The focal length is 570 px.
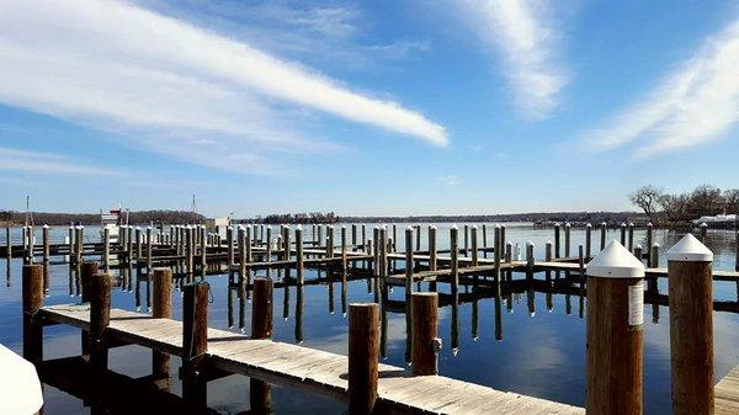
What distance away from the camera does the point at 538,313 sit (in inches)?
779

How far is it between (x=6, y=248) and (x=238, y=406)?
107ft

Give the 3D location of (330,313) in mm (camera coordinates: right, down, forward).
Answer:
(-1347, 3678, 19781)

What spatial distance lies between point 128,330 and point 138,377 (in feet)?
5.23

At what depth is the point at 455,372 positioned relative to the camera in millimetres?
12234

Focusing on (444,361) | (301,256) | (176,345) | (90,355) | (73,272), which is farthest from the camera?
(73,272)

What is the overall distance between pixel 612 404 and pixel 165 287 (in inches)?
368

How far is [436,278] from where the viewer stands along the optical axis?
2136cm

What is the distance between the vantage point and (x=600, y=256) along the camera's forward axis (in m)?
3.90

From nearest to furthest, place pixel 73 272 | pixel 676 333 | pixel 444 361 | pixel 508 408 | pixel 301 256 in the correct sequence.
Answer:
pixel 676 333 < pixel 508 408 < pixel 444 361 < pixel 301 256 < pixel 73 272

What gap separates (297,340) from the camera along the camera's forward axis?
1541cm

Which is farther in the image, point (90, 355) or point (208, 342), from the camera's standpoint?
point (90, 355)

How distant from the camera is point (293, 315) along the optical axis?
19.3 m

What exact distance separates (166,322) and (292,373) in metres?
4.50

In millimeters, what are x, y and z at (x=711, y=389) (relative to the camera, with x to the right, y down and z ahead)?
(2709, 1445, 4516)

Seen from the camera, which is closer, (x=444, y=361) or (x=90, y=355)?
(x=90, y=355)

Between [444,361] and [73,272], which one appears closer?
[444,361]

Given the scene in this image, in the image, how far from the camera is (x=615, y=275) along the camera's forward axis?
376 centimetres

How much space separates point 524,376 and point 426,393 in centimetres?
598

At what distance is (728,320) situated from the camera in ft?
59.0

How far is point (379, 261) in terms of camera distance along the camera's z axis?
71.1ft

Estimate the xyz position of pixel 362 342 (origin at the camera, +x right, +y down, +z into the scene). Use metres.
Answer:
(-0.08, 1.58, 6.65)

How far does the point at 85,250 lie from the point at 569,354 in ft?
127
